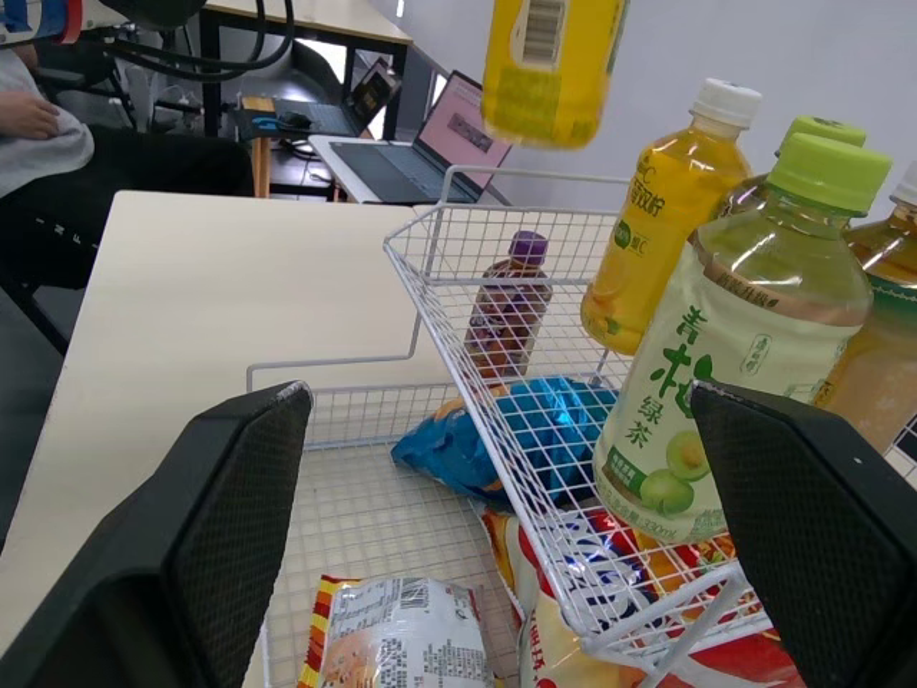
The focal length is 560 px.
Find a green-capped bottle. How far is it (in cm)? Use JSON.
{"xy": [768, 294], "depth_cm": 16.6}
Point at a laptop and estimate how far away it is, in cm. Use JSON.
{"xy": [406, 175], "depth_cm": 123.6}
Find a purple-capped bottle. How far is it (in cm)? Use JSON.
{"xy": [495, 328], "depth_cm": 44.9}
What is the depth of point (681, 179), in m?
0.271
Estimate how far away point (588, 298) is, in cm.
33.4
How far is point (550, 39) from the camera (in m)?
0.241
